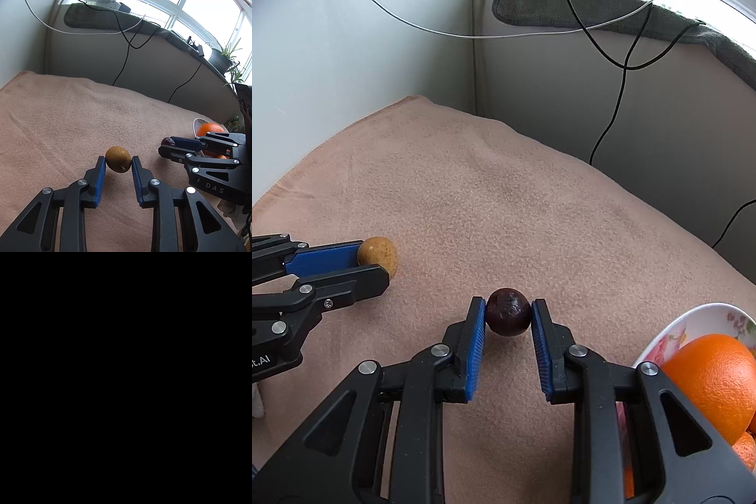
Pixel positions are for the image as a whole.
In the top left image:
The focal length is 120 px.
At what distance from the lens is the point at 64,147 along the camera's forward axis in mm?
129

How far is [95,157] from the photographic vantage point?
0.138 m

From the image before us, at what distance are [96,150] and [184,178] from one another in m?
0.147

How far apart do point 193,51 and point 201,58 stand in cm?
5.0

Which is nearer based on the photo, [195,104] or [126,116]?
[126,116]

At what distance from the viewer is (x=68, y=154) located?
12.6 centimetres

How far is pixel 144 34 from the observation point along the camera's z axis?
0.283 m

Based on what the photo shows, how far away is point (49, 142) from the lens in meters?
0.125

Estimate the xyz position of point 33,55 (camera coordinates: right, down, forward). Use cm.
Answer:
(-25.2, -20.2, 21.2)

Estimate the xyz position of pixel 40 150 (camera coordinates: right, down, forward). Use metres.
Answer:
(-0.102, 0.028, 0.113)

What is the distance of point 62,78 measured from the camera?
0.216 metres

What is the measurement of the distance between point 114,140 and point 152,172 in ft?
0.229

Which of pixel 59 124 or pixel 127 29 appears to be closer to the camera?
pixel 59 124

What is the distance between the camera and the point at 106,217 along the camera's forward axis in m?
0.095

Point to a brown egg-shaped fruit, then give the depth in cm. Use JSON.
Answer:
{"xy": [118, 159], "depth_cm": 11.3}

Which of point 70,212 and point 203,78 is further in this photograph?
point 203,78

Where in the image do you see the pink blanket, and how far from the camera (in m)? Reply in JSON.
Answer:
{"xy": [53, 120], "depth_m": 0.146}

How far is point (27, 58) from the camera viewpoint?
18.8cm

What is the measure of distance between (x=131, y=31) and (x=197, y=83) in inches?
13.60
